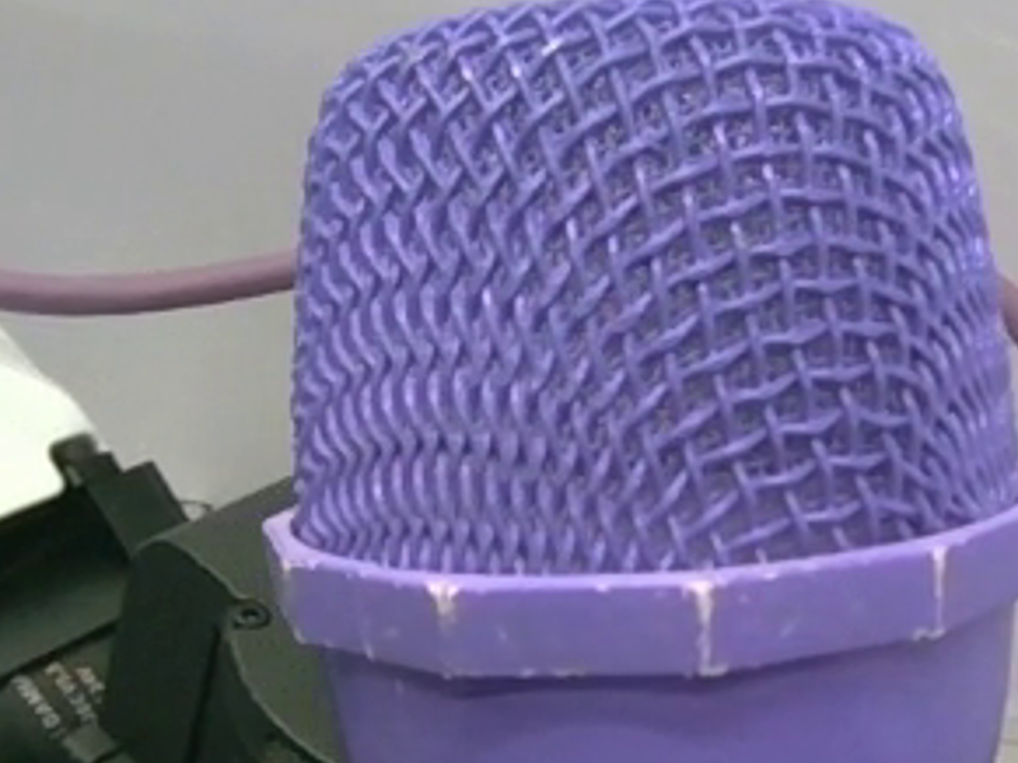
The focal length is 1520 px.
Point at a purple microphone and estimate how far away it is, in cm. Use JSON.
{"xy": [659, 540], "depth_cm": 8.0}
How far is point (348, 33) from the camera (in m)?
0.556
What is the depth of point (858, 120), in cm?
8.2
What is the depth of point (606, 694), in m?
0.081
